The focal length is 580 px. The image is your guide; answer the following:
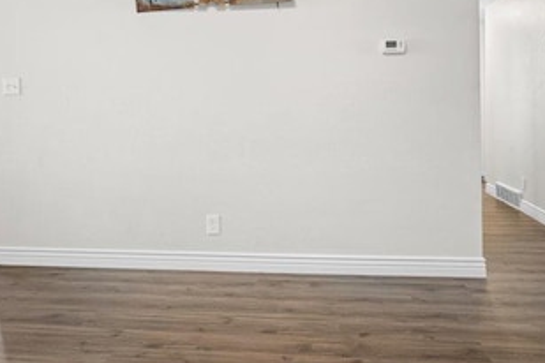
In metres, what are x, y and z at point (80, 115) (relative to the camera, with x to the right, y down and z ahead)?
(-1.29, -0.45, 3.98)

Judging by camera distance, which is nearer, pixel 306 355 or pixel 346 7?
pixel 306 355

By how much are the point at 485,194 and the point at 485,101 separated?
123 cm

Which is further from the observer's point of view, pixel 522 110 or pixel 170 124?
pixel 522 110

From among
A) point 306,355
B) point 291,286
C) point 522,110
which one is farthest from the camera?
point 522,110

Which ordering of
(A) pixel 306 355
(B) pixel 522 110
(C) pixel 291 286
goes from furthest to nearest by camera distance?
(B) pixel 522 110, (C) pixel 291 286, (A) pixel 306 355

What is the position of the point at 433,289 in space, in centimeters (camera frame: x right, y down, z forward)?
(93, 62, 338)

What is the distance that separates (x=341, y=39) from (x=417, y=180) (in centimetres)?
101

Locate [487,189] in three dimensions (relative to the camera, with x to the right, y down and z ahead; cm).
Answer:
(282, 9, 754)

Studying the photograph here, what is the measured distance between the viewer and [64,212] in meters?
4.05

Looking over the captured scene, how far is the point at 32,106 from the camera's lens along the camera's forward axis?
4.03 metres

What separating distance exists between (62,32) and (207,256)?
179 cm

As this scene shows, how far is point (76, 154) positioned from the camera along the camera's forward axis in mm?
3999

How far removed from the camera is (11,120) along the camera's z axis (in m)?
4.06

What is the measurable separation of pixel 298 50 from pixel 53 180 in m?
1.88

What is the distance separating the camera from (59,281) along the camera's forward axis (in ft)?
12.2

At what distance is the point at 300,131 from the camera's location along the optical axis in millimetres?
3724

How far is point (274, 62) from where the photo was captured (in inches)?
146

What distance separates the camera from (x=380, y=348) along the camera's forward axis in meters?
2.53

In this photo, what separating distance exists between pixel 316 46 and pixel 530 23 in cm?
294

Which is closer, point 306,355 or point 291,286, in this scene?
point 306,355

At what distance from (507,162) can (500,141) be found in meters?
0.38

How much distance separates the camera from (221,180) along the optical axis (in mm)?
3855
